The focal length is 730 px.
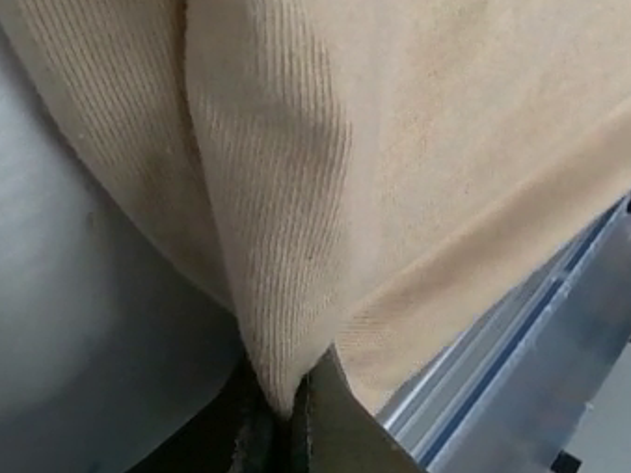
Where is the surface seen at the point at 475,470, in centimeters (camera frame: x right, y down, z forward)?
(9.1, 13.2, 41.0)

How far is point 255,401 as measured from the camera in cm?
10.6

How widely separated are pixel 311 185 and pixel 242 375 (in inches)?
1.40

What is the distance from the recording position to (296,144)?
96 millimetres

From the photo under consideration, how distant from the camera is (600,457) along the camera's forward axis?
8.914ft

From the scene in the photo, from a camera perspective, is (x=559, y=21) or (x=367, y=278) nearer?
(x=367, y=278)

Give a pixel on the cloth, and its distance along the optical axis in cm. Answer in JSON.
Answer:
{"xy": [473, 8], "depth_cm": 13.9}

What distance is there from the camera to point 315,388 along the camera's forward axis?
4.31 inches

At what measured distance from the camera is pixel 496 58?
0.152 meters

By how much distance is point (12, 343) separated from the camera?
0.098 meters

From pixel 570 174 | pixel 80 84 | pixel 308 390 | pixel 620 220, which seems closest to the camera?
pixel 80 84

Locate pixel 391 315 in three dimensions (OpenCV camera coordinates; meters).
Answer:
(0.017, 0.018, 0.162)

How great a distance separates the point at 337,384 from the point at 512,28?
8.7cm

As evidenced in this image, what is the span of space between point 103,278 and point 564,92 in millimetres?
127

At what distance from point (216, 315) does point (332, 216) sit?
0.042 meters

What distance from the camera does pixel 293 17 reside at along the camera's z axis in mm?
88

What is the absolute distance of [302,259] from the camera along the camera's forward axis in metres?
0.106

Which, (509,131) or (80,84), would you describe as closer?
(80,84)
